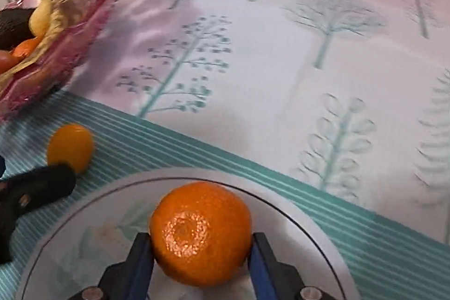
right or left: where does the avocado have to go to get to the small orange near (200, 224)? right
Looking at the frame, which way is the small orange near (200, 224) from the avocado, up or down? down
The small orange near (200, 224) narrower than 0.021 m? nope
